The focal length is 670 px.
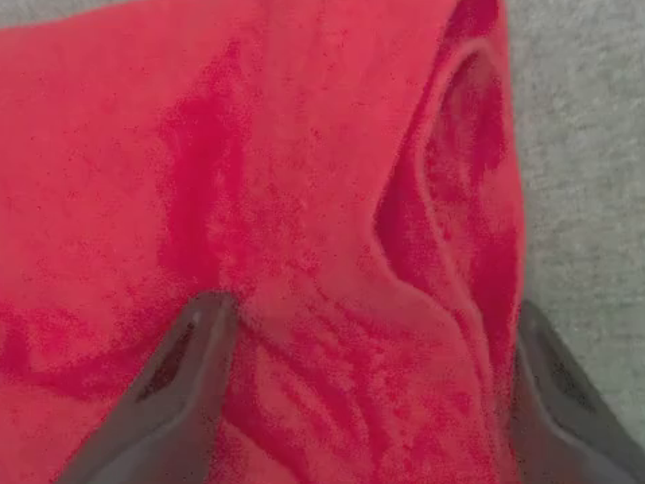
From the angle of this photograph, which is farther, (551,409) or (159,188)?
(159,188)

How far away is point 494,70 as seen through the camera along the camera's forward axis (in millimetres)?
86

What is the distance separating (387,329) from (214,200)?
0.109 feet

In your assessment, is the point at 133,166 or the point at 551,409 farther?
the point at 133,166

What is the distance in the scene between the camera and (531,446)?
0.276 feet

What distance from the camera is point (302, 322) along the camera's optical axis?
97 millimetres

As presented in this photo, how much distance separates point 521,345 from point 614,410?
15mm

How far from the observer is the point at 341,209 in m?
0.089

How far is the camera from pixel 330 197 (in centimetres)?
9.0

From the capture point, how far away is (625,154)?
0.085 meters

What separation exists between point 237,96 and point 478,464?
0.063 metres

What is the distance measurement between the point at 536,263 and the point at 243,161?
45mm

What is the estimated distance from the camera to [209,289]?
104mm

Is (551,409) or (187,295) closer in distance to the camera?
(551,409)

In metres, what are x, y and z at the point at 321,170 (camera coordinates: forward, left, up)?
(0.091, 0.000, 0.010)

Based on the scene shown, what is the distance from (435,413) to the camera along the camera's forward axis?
92mm

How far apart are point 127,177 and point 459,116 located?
0.050m

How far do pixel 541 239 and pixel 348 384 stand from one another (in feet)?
0.112

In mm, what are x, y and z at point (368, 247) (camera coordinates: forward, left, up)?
(87, -6, -1)

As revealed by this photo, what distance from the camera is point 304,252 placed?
0.308 ft

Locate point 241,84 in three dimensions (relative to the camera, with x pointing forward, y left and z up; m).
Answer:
(0.099, 0.012, 0.023)
